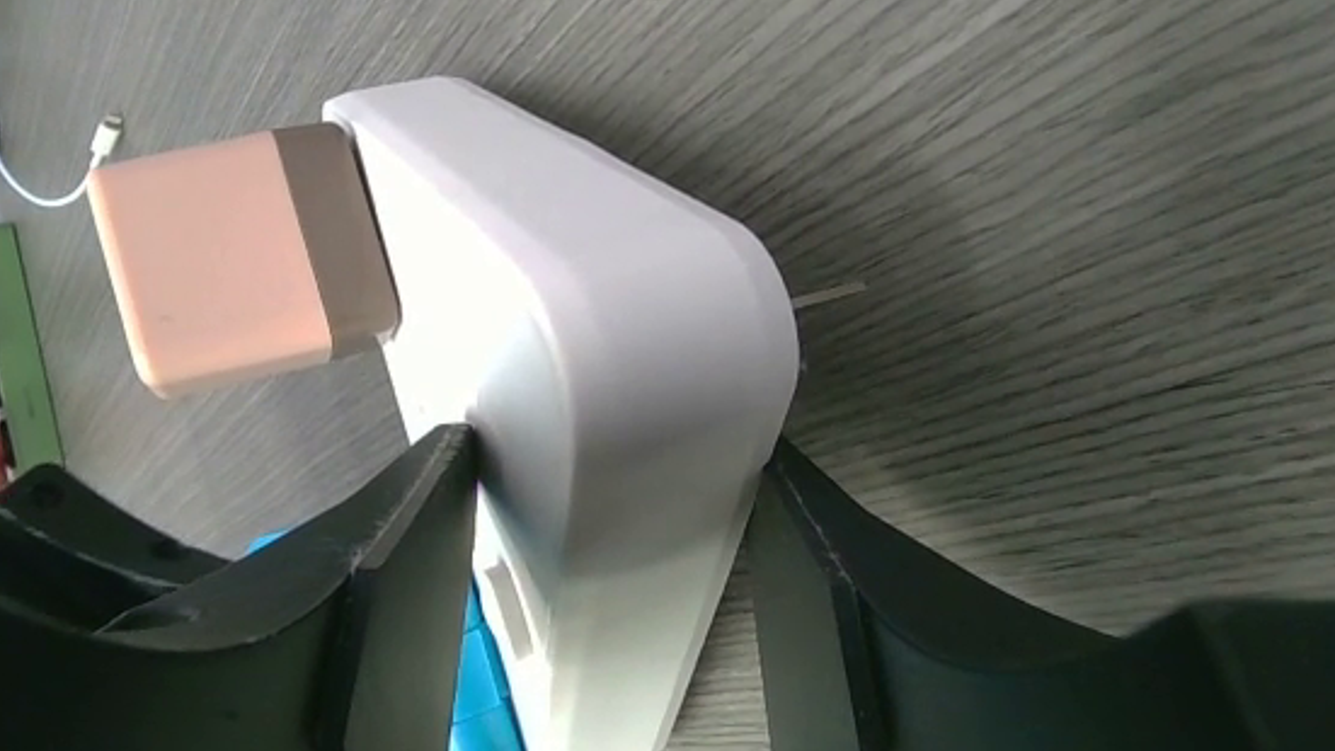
* **the pink plug at (241,260) breadth (centimetres):** 4.4
* **greater camera distance (the socket block, the pink plug at (241,260)):** pink plug
* **measured depth of the blue plug at (471,744) (centimetres):** 16.7
